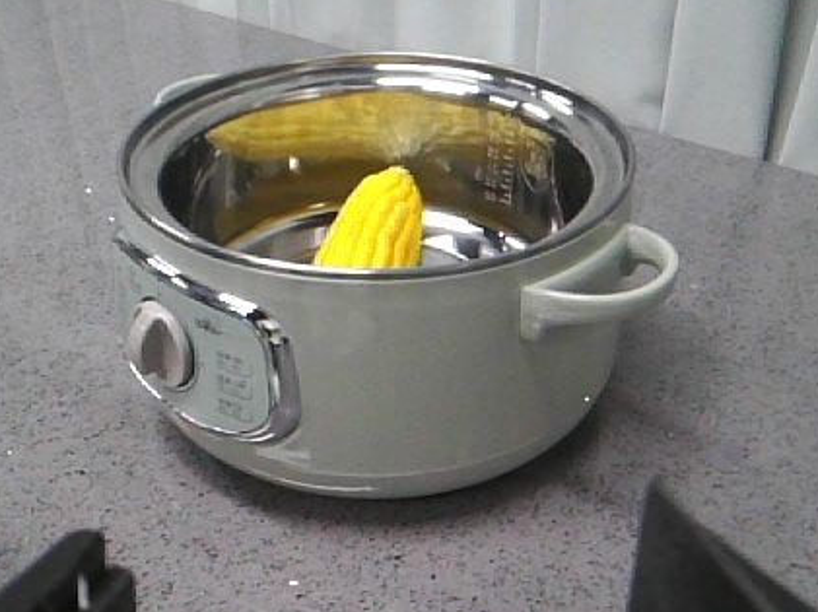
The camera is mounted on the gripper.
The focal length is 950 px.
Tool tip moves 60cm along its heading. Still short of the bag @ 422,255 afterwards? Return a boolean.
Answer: Not in this picture
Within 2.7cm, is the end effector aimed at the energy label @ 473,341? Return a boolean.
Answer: Not in the image
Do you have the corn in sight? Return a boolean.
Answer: True
